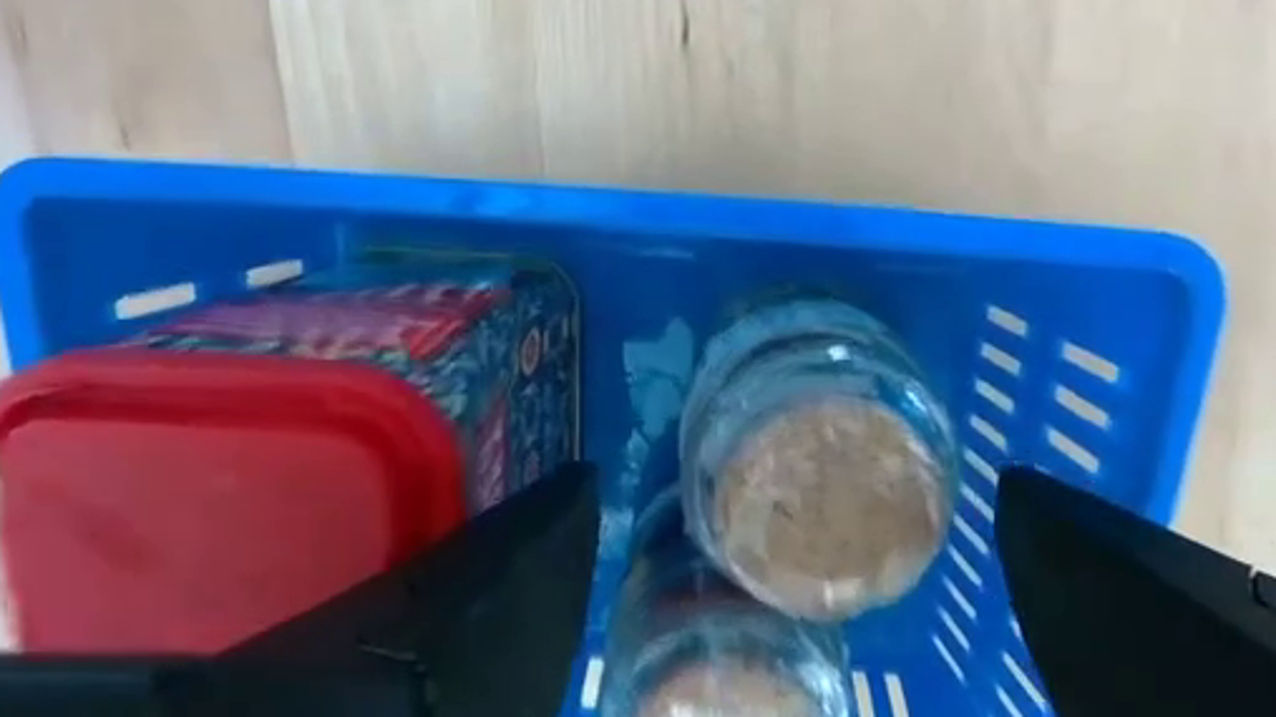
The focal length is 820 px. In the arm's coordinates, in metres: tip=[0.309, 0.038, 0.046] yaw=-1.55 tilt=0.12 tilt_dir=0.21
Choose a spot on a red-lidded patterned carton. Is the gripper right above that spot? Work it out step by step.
Red-lidded patterned carton: at (237, 464)
Going straight down, the gripper lands at: (795, 499)
Offset right in the picture ≈ -0.056 m
Offset up in the picture ≈ 0.016 m
Picture right, in the arm's axes = (cos(yaw), sin(yaw)) = (cos(-1.55), sin(-1.55)) = (0.021, -1.000)
Picture up, in the arm's axes = (-sin(yaw), cos(yaw)) = (1.000, 0.021)
Move = offset right * picture right + offset up * picture up = -0.056 * (0.021, -1.000) + 0.016 * (1.000, 0.021) = (0.015, 0.056) m
Goal = tip + move = (0.309, 0.038) + (0.015, 0.056) = (0.324, 0.094) m
Distance to move = sqrt(0.015^2 + 0.056^2) = 0.058 m
Lined up (within 0.02 m)? 0.058 >= 0.02, so no
